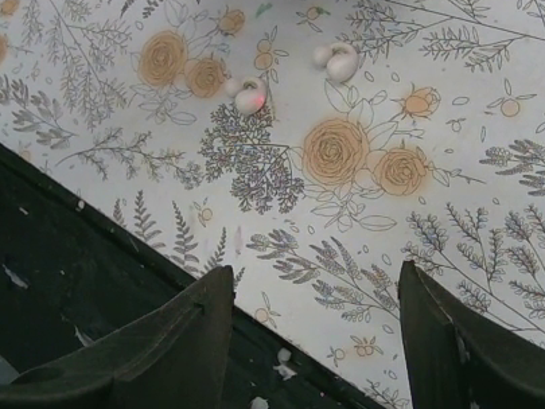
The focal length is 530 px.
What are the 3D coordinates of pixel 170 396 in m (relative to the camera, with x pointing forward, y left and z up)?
(0.088, 0.017, -0.031)

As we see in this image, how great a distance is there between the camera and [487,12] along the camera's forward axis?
10.74 inches

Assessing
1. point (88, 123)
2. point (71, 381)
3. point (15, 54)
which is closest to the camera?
point (71, 381)

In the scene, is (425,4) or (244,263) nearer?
(425,4)

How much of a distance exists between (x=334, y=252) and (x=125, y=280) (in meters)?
0.150

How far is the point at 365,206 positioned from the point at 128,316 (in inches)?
6.95

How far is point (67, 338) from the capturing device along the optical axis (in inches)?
14.84

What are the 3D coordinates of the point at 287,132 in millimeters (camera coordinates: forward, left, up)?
(319, -9, 43)

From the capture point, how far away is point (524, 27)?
263 mm

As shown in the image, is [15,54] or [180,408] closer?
[180,408]

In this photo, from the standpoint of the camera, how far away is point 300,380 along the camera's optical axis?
29.7 centimetres

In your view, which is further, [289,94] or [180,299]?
[289,94]

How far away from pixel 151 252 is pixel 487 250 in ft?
0.694

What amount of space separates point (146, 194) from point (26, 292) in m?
0.126

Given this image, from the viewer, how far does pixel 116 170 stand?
37.7 centimetres

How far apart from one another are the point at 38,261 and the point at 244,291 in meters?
0.176

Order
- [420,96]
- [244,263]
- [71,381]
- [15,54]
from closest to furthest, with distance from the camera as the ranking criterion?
1. [71,381]
2. [420,96]
3. [244,263]
4. [15,54]

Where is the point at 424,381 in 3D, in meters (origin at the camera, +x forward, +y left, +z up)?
(0.110, -0.033, -0.038)

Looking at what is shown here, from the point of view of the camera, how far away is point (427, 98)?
28.2cm

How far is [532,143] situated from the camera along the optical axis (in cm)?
25.4

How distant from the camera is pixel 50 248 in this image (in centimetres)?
39.8

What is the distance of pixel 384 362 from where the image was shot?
27.4cm

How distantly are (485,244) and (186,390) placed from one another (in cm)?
20.2
